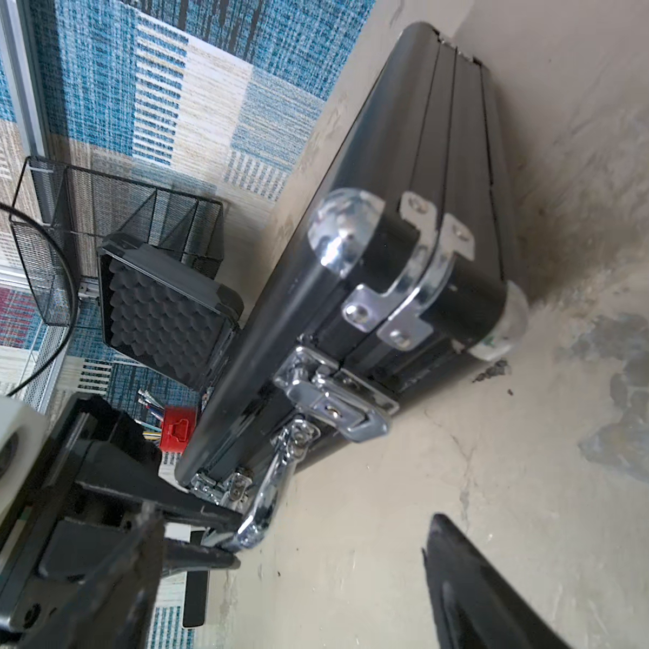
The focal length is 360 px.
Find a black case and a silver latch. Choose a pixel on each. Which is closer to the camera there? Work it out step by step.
Black case: pixel (393, 300), depth: about 10.4 cm
Silver latch: pixel (325, 390), depth: about 13.9 cm
Depths: 10.4 < 13.9
Answer: black case
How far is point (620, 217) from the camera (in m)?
0.153
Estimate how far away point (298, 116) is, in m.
0.544
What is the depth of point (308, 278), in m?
0.117
